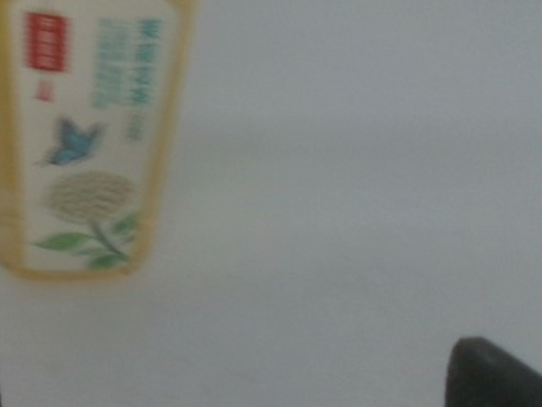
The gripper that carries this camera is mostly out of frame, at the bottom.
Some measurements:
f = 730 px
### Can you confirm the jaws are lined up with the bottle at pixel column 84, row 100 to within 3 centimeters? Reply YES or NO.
NO

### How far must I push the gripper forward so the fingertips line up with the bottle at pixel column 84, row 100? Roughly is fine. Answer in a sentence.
Along where the gripper points, the separation between its tips and the bottle at pixel column 84, row 100 is 0.10 meters.

